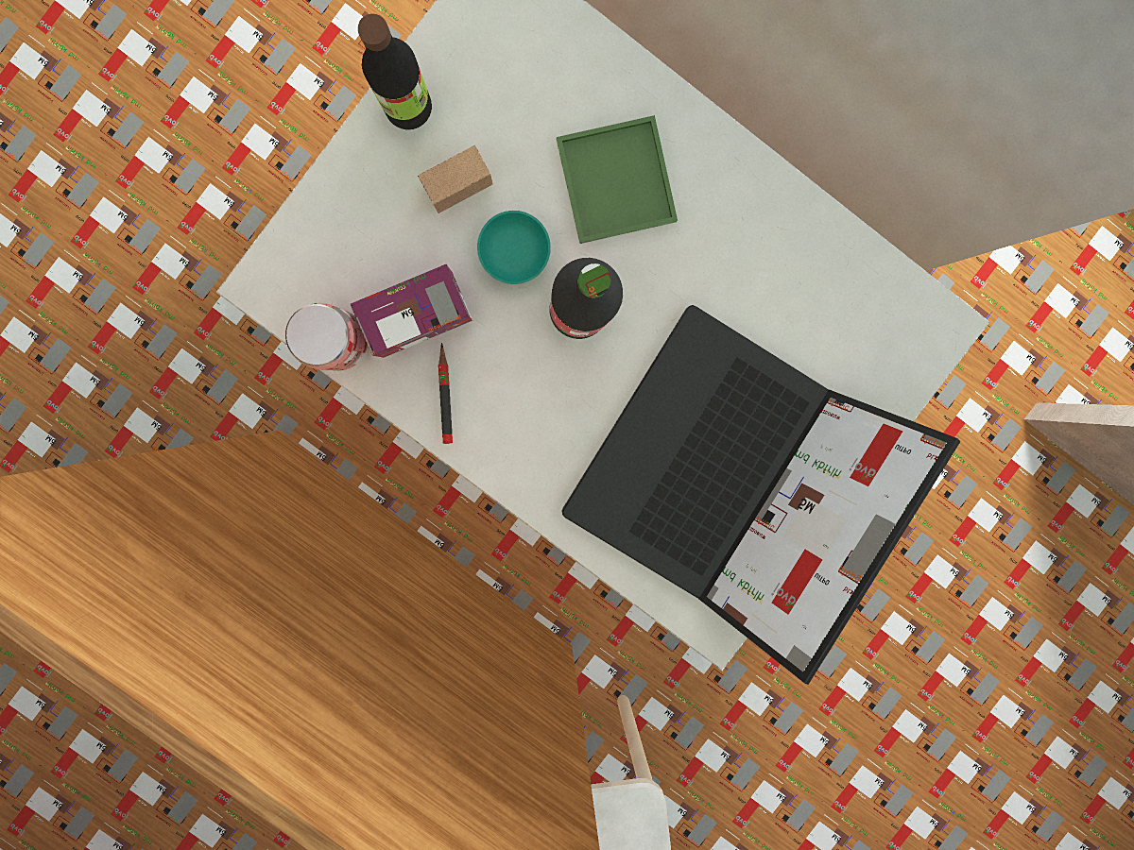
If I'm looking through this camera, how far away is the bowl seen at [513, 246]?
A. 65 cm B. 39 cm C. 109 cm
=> C. 109 cm
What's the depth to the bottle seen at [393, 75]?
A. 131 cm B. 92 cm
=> B. 92 cm
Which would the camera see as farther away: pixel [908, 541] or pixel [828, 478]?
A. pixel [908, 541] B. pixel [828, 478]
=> A. pixel [908, 541]
